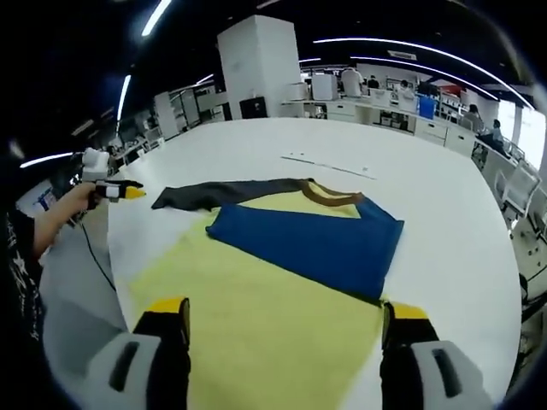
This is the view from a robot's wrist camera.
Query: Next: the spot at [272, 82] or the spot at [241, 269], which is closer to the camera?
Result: the spot at [241, 269]
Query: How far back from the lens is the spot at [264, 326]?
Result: 7.2 inches
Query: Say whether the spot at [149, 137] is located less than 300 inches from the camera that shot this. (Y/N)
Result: Y
